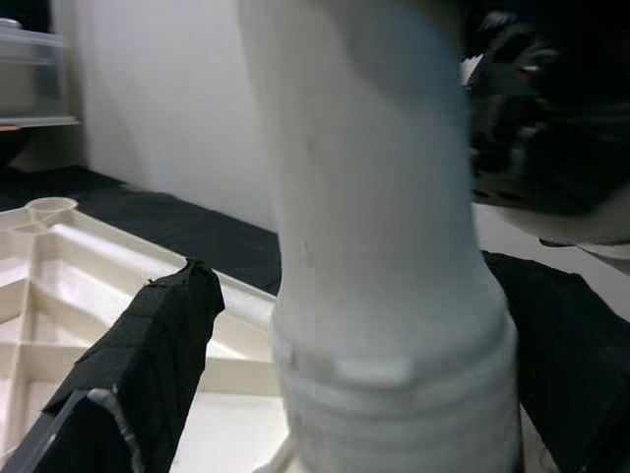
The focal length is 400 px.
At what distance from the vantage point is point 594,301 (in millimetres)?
69

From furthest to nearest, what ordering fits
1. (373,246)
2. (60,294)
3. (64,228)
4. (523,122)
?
1. (64,228)
2. (60,294)
3. (523,122)
4. (373,246)

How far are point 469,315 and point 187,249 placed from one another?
1.622 feet

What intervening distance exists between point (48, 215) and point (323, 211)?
53.9cm

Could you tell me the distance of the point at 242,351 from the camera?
0.322 m

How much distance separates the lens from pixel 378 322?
0.210 ft

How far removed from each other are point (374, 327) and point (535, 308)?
0.106 feet

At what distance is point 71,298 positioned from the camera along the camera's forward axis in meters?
0.370

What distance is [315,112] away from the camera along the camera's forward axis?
0.200 feet

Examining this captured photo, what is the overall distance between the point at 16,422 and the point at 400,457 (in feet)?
0.894

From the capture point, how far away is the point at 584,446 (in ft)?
0.206

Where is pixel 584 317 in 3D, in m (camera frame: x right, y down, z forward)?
(0.043, 0.013, 0.065)

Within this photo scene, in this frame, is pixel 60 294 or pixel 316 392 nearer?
pixel 316 392

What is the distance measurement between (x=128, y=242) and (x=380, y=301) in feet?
1.448

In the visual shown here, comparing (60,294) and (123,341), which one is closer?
(123,341)

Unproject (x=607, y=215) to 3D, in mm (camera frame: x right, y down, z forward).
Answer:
(68, -5, 96)

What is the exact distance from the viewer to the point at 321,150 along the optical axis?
61 millimetres

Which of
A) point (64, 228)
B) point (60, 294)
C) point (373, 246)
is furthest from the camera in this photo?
point (64, 228)

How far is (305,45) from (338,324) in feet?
0.143

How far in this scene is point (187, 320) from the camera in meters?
0.081

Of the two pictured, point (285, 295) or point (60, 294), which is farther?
point (60, 294)

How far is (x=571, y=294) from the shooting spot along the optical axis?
0.227ft

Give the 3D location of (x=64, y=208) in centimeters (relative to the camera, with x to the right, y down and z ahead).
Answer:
(-32.6, -3.4, 51.1)
